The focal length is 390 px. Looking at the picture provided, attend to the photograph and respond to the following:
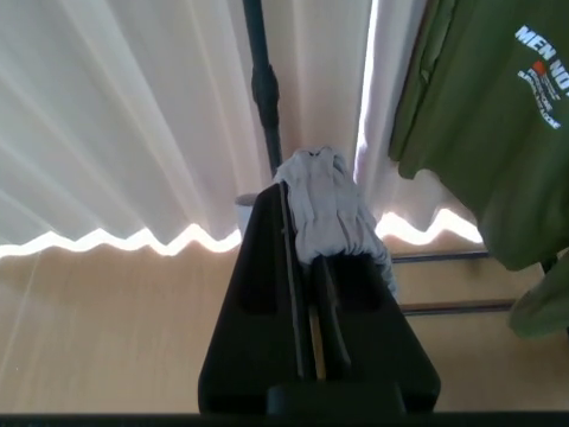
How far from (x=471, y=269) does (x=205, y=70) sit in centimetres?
98.8

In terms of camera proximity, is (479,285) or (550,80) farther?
(479,285)

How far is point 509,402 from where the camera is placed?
104.0 cm

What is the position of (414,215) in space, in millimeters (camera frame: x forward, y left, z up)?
(1183, -391, -5)

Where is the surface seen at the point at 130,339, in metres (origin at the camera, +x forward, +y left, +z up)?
(1.198, 0.495, -0.405)

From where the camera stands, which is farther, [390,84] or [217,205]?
[217,205]

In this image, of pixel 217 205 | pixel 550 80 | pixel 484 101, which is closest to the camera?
pixel 550 80

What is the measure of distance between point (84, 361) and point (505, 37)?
1342 millimetres

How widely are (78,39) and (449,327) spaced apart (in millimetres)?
1171

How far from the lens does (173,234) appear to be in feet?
4.20

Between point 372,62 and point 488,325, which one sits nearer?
point 372,62

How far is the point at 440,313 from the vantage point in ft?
3.82

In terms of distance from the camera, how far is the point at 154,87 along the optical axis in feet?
2.28

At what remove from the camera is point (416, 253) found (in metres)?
1.24

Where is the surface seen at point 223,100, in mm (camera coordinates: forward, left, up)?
(785, 128, 235)

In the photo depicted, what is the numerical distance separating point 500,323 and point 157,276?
1086mm

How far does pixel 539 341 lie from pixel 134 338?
1.21m

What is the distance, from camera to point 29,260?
4.477 ft

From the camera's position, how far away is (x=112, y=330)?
1219mm

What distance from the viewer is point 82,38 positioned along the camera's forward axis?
63.8cm

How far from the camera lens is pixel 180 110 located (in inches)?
30.23

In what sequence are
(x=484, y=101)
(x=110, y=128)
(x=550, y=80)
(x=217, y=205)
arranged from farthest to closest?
1. (x=217, y=205)
2. (x=110, y=128)
3. (x=484, y=101)
4. (x=550, y=80)

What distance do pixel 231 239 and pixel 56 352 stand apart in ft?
2.23
